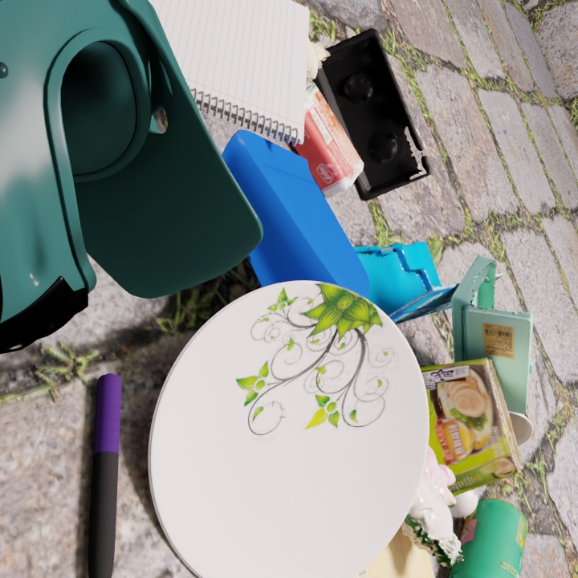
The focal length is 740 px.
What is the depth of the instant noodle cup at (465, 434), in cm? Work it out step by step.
Opposite edges: (446, 364), (485, 485)
Real size ~ 12.9 cm
Apparent size = sqrt((485 - 446)**2 + (485 - 364)**2) = 127 px
Distance = focal length * real size / apparent size = 740 * 12.9 / 127 = 75.2 cm
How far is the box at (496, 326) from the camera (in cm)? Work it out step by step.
Opposite edges: (477, 256), (525, 414)
Real size ~ 17.7 cm
Apparent size = sqrt((525 - 477)**2 + (414 - 256)**2) = 165 px
Distance = focal length * real size / apparent size = 740 * 17.7 / 165 = 79.4 cm
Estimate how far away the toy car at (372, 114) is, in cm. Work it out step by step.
Opposite edges: (339, 41), (399, 187)
Real size ~ 19.6 cm
Apparent size = sqrt((399 - 339)**2 + (187 - 41)**2) = 158 px
Distance = focal length * real size / apparent size = 740 * 19.6 / 158 = 91.8 cm
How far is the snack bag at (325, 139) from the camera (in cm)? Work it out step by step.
Opposite edges: (306, 89), (359, 175)
Real size ~ 11.2 cm
Apparent size = sqrt((359 - 306)**2 + (175 - 89)**2) = 101 px
Distance = focal length * real size / apparent size = 740 * 11.2 / 101 = 82.1 cm
